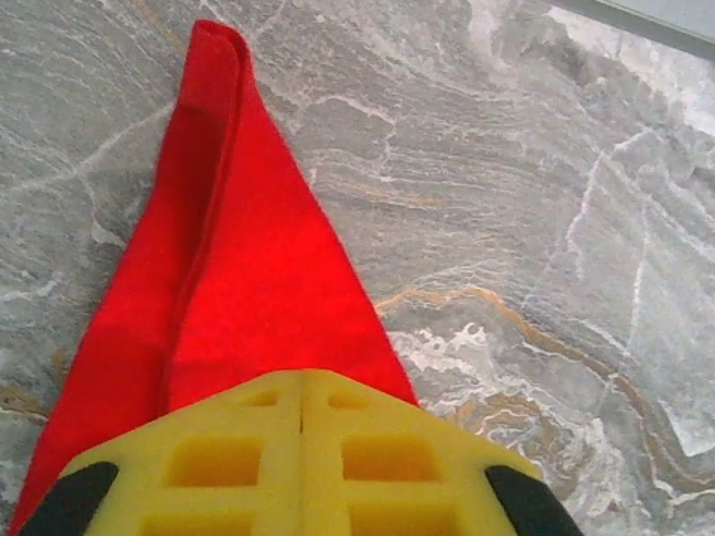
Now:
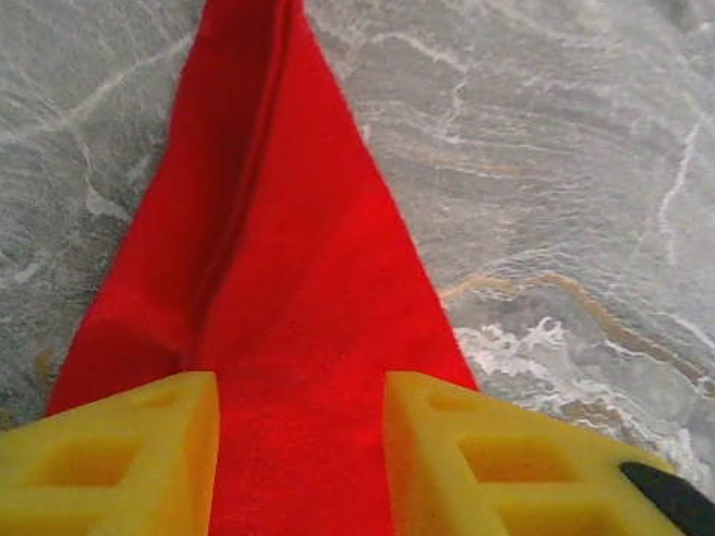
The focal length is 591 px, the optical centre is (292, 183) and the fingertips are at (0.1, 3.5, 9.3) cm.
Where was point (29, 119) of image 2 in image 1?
[48, 170]
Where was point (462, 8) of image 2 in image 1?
[391, 73]
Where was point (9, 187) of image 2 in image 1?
[33, 223]
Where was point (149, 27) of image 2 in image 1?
[139, 98]
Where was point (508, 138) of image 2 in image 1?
[432, 176]
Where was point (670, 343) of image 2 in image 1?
[582, 345]
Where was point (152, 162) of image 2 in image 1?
[142, 201]
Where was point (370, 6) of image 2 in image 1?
[315, 75]
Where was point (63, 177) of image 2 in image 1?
[74, 214]
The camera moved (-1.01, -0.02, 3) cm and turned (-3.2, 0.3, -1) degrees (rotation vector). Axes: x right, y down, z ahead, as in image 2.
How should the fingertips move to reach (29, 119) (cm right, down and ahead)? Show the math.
Match in image 1: (48, 170)
Lens distortion: small
Corrected for the turn = (48, 170) rotated by (3.2, -0.3, 1) degrees = (44, 133)
Parallax in x = 44 - 29 = 15 px
Pixels from centre = 44 - 292 = -248 px
Depth = (focal length × move right - pixels from centre × move ahead) / parallax = (591 × (-1.01) - (-248) × 3) / 15 = (-596.91 - (-744)) / 15 = 147.09 / 15 = 9.8 cm
Right of the camera = (x - centre x) × depth / focal length = (29 - 292) × 9.8 / 591 = -4.4 cm
Down from the camera = (y - centre y) × depth / focal length = (119 - 183) × 9.8 / 591 = -1.1 cm
Offset = (right, down, depth) - fingertips = (-4.4, -1.1, 9.8) - (0.1, 3.5, 9.3) = (-4.5, -4.6, 0.5) cm
Between the fingers? no
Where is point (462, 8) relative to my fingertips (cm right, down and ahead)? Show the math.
Match in image 1: (391, 73)
Lens distortion: small
Corrected for the turn = (391, 73) rotated by (3.2, -0.3, 1) degrees = (391, 40)
Parallax in x = 391 - 462 = -71 px
Pixels from centre = 391 - 292 = 99 px
Depth = (focal length × move right - pixels from centre × move ahead) / parallax = (591 × (-1.01) - 99 × 3) / (-71) = (-596.91 - 297) / (-71) = -893.91 / (-71) = 12.6 cm
Right of the camera = (x - centre x) × depth / focal length = (462 - 292) × 12.6 / 591 = 3.6 cm
Down from the camera = (y - centre y) × depth / focal length = (8 - 183) × 12.6 / 591 = -3.7 cm
Offset = (right, down, depth) - fingertips = (3.6, -3.7, 12.6) - (0.1, 3.5, 9.3) = (3.5, -7.2, 3.3) cm
Between the fingers? no
